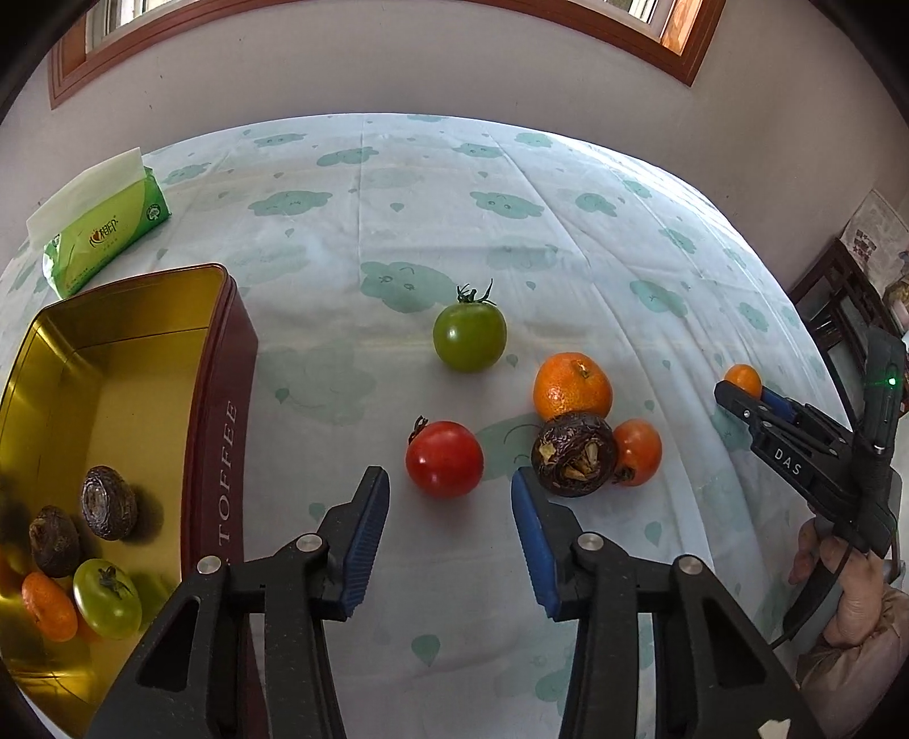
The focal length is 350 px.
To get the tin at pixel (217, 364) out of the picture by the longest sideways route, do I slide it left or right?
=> right
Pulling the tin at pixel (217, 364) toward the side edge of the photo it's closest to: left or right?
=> left
